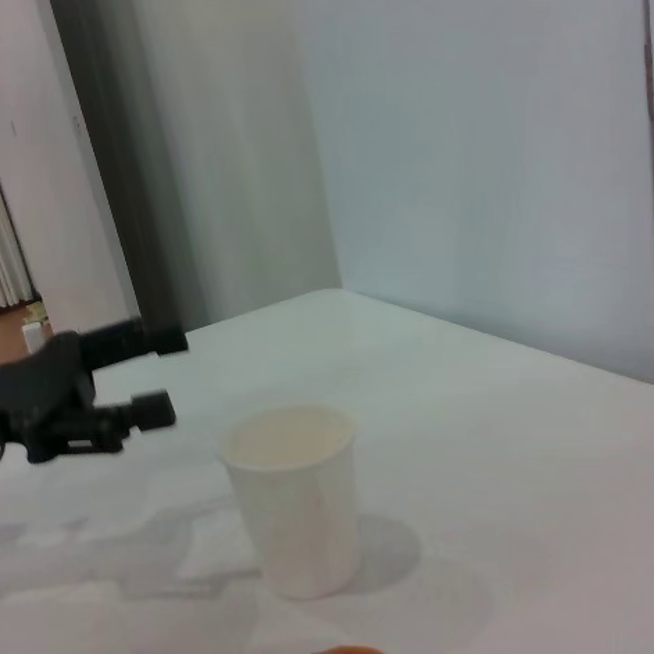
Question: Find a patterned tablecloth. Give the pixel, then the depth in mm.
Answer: Not in this picture.

